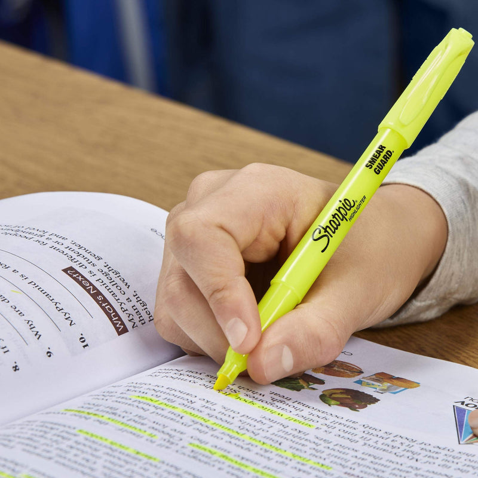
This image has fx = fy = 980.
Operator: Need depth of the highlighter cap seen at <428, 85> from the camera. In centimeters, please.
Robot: Approximately 33.9 cm.
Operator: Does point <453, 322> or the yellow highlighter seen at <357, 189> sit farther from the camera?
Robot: I think point <453, 322>.
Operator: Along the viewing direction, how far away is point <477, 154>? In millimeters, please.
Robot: Roughly 408 mm.
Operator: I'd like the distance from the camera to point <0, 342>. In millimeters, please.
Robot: Depth: 315 mm.
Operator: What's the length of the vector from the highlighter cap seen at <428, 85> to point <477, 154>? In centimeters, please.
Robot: Just about 7.9 cm.
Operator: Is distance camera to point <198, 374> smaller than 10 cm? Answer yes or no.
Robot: No.
